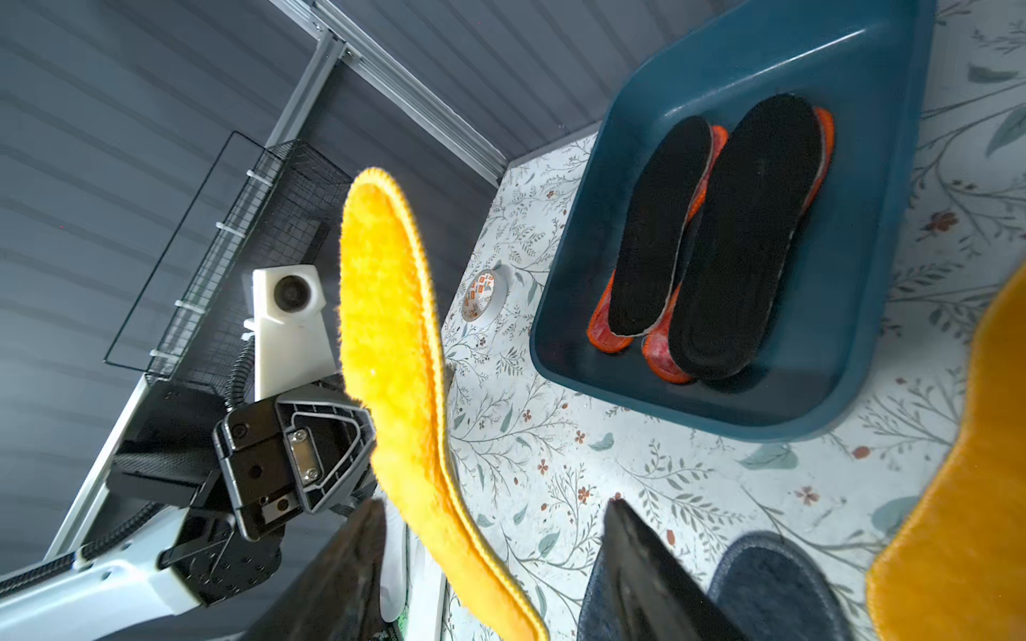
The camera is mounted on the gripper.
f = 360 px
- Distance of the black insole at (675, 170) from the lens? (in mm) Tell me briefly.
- The black insole at (675, 170) has a depth from the camera of 365 millimetres.
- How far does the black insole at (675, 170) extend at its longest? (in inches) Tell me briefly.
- Measured end to end, the black insole at (675, 170) is approximately 9.0 inches.
